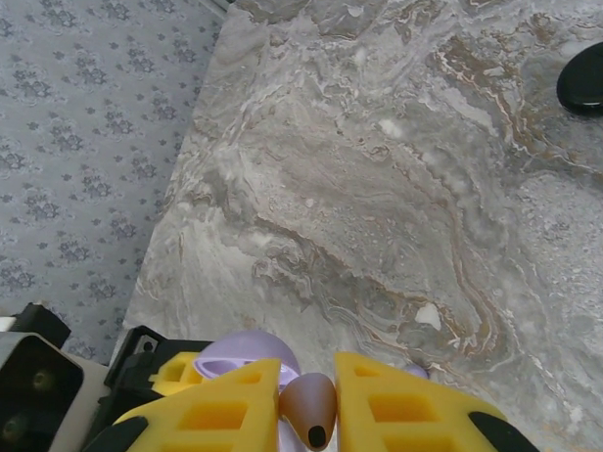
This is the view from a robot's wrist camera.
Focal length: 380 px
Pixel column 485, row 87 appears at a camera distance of 31.1 cm.
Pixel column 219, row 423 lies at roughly 7.2 cm from the camera.
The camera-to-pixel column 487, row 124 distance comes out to 30.2 cm.
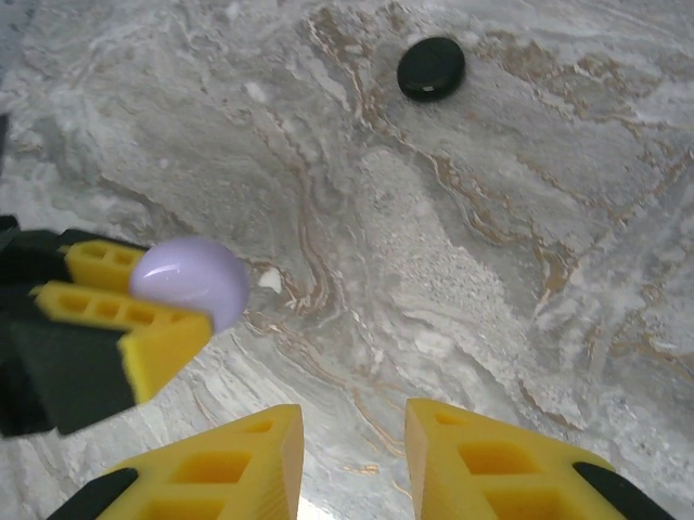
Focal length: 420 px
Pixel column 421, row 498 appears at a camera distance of 7.7 cm.
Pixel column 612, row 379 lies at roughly 23.0 cm from the camera.
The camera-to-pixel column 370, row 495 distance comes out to 26.3 cm.
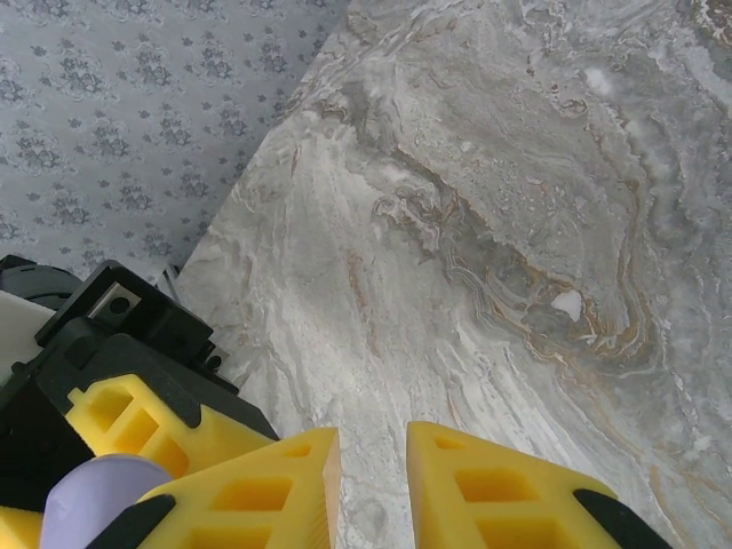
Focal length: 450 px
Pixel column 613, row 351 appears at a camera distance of 27.3 cm.
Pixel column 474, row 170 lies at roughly 39.2 cm from the camera.
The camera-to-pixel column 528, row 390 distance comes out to 29.9 cm.
